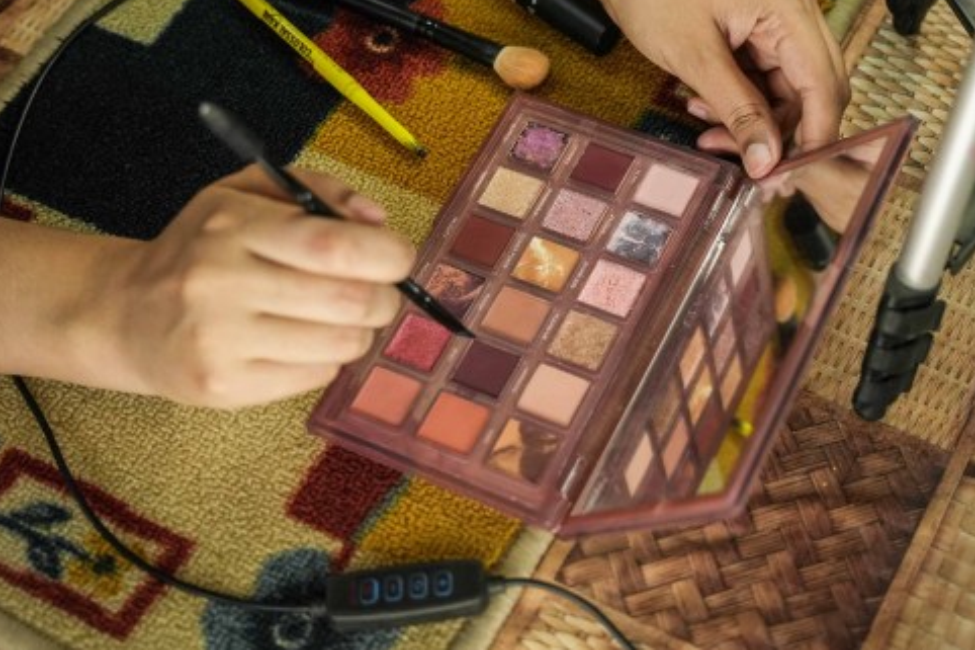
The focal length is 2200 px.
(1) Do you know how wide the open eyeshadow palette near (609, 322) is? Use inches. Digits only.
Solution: 6.8
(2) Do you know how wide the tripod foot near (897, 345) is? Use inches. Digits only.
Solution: 0.9
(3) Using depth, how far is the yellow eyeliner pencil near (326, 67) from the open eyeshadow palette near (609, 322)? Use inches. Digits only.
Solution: 7.0
